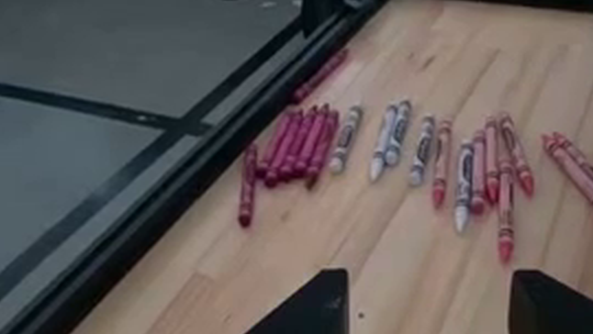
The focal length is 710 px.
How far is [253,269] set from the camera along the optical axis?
16.58 inches

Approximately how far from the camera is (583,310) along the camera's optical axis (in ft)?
0.280

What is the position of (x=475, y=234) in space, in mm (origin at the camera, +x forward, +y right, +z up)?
(416, 107, -40)

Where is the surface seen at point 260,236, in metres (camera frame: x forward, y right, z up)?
(0.443, -0.021, -0.043)

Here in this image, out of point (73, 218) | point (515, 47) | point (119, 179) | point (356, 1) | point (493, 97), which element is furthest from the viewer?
point (119, 179)

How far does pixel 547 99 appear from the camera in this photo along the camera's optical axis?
525mm

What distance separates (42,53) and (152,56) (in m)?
0.441

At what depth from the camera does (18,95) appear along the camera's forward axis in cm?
250.0

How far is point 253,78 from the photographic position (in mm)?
2376

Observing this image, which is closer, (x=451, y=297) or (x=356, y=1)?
(x=451, y=297)

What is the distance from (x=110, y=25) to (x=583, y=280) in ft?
8.930

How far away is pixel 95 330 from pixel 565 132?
332mm

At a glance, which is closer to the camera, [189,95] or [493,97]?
[493,97]

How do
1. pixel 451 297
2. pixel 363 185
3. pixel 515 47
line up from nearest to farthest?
pixel 451 297 < pixel 363 185 < pixel 515 47

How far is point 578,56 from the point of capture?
1.877 ft

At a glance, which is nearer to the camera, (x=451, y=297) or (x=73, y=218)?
(x=451, y=297)

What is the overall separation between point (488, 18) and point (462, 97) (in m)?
0.145

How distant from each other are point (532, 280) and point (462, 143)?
0.398 metres

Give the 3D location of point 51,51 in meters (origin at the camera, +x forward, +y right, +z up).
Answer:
(2.752, -0.895, 0.425)

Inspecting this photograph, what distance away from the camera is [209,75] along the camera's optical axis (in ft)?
7.970

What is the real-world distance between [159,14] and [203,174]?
2.538 meters

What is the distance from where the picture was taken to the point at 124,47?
2.711 meters

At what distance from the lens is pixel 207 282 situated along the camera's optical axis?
1.366 ft
